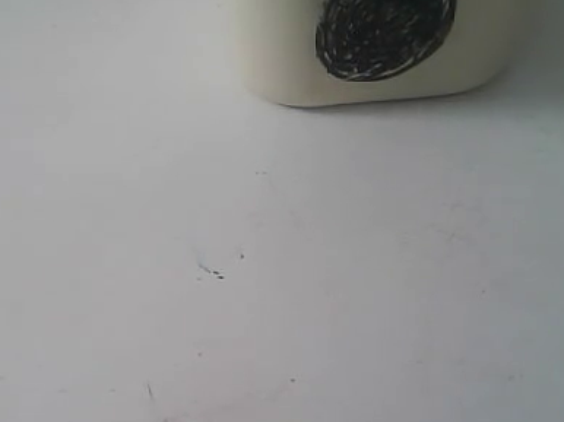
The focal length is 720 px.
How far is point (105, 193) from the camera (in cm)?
37.2
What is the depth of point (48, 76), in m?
0.463
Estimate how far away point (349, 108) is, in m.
0.408
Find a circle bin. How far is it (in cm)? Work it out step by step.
Location: (383, 37)
Opposite edges: (237, 46), (513, 46)
Span in pixels = 513 - 237 = 276 px
Real span ~ 14.8 cm
Distance = focal length * real span / span in pixels = 720 * 14.8 / 276 = 38.6 cm
